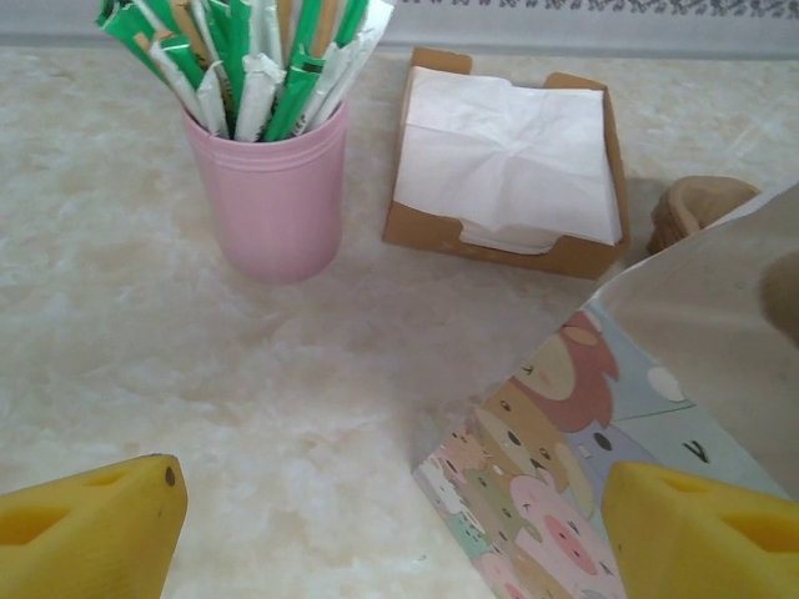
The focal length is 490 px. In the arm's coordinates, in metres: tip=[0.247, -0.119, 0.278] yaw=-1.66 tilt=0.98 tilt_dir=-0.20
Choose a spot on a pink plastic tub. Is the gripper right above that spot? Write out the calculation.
Pink plastic tub: pixel (272, 192)
Going straight down, the gripper lands at: (330, 553)
Gap right in the image ≈ -0.055 m
Gap up in the image ≈ 0.202 m
Image right, in the arm's axes = (cos(yaw), sin(yaw)) = (cos(-1.66), sin(-1.66)) = (-0.089, -0.996)
Image up, in the arm's axes = (-sin(yaw), cos(yaw)) = (0.996, -0.089)
Move = gap right · image right + gap up · image up = -0.055 · (-0.089, -0.996) + 0.202 · (0.996, -0.089) = (0.206, 0.037) m
New position = tip + move = (0.247, -0.119) + (0.206, 0.037) = (0.453, -0.082) m
Length of the move = √(0.206² + 0.037²) = 0.209 m
Lined up (within 0.02 m)? 0.209 ≥ 0.02, so no
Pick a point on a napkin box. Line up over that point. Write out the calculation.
Napkin box: pixel (572, 256)
Going straight down, the gripper lands at: (330, 553)
Gap right in the image ≈ 0.193 m
Gap up in the image ≈ 0.232 m
Image right, in the arm's axes = (cos(yaw), sin(yaw)) = (cos(-1.66), sin(-1.66)) = (-0.089, -0.996)
Image up, in the arm's axes = (-sin(yaw), cos(yaw)) = (0.996, -0.089)
Move = gap right · image right + gap up · image up = 0.193 · (-0.089, -0.996) + 0.232 · (0.996, -0.089) = (0.214, -0.213) m
New position = tip + move = (0.247, -0.119) + (0.214, -0.213) = (0.461, -0.332) m
Length of the move = √(0.214² + (-0.213)²) = 0.302 m
Lined up to begin with (within 0.02 m)? 0.302 ≥ 0.02, so no
